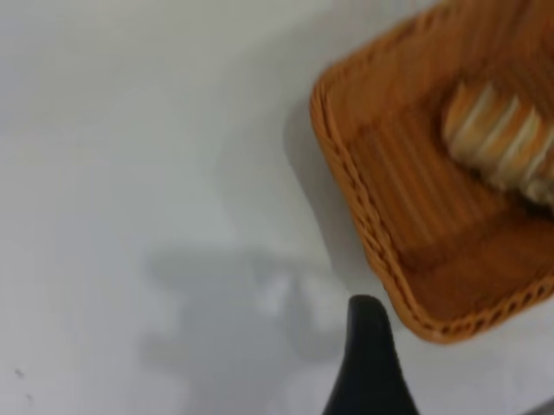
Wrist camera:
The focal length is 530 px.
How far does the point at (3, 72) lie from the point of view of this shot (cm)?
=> 42.2
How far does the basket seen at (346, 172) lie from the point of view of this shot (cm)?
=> 35.3
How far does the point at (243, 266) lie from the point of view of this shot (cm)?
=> 42.8
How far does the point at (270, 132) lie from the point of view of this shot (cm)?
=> 44.1
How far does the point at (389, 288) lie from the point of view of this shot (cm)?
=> 34.7
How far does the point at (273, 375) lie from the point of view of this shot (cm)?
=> 42.1
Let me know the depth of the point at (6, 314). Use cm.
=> 40.7
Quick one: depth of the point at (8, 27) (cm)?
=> 42.4
